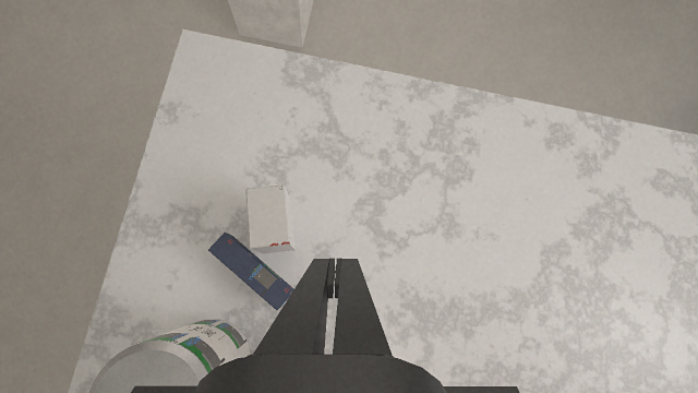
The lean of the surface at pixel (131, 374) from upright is 90 degrees.
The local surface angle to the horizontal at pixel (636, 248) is 0 degrees.
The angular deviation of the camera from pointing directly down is 13 degrees.
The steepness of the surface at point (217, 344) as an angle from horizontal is 90 degrees.
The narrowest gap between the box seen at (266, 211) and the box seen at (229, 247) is 0.5 centimetres.
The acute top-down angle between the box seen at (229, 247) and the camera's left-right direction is 40 degrees.
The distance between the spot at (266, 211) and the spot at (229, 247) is 5.6 centimetres.
